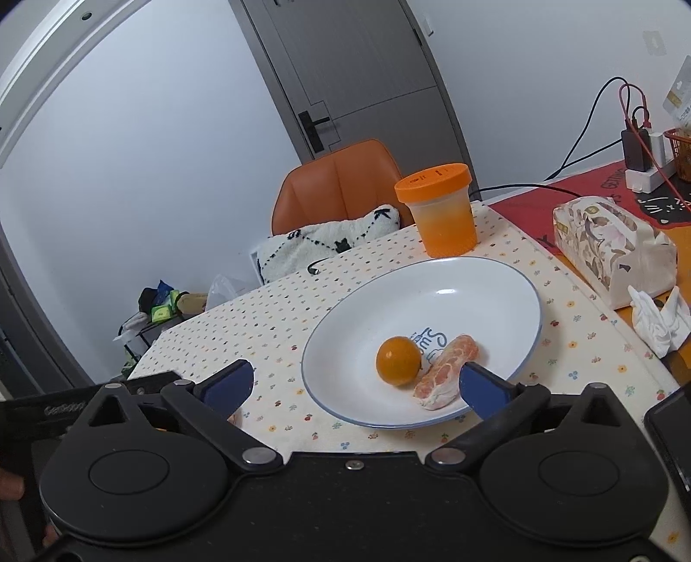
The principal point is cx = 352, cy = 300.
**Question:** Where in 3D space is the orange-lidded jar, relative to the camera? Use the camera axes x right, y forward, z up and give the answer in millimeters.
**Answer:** (96, 368, 110)

